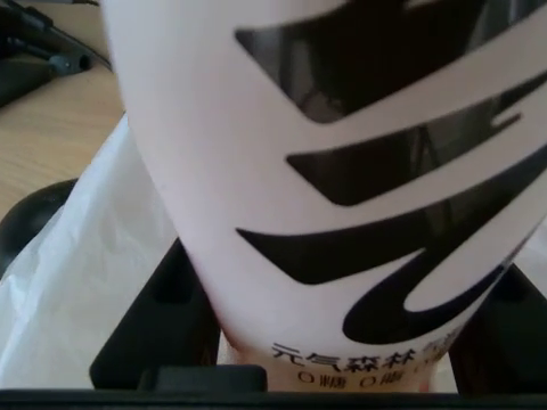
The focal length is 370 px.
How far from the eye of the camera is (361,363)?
0.235ft

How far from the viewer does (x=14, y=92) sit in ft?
1.286

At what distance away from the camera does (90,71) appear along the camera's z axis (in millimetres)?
448

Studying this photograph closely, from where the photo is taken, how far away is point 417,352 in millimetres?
72

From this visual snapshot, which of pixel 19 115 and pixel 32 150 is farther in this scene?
pixel 19 115

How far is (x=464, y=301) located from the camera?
2.56 inches

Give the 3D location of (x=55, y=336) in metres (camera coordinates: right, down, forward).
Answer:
(-0.060, 0.036, 0.107)

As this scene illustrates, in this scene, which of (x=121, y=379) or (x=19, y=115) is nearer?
(x=121, y=379)

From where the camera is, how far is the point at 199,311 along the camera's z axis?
0.265 ft

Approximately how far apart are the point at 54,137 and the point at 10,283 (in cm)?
26.0

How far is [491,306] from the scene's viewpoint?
77mm

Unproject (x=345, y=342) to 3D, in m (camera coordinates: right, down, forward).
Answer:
(0.013, 0.025, 0.067)

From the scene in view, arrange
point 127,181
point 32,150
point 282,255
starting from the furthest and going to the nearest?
point 32,150 > point 127,181 > point 282,255

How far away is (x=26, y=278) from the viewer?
109 millimetres

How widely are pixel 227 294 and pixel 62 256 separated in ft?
0.206

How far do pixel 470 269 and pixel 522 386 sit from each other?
0.025 m

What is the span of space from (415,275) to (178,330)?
0.047 m

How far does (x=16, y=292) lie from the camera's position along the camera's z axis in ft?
0.356

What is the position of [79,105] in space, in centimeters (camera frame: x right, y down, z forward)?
(-18.9, -9.7, 37.9)

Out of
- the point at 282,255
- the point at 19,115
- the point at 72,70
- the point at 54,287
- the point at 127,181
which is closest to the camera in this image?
the point at 282,255

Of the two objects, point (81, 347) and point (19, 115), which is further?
point (19, 115)

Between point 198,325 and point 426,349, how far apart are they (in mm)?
46
